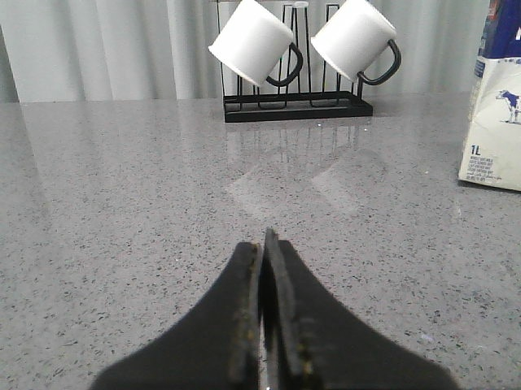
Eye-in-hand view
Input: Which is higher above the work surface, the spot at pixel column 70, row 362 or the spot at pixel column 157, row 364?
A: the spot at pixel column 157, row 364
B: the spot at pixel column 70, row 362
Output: A
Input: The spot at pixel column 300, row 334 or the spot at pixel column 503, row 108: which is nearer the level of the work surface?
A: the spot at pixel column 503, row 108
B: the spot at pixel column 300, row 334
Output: A
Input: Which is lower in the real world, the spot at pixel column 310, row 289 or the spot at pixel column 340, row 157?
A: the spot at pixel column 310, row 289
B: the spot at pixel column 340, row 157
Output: B
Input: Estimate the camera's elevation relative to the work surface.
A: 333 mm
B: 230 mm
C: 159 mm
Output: C
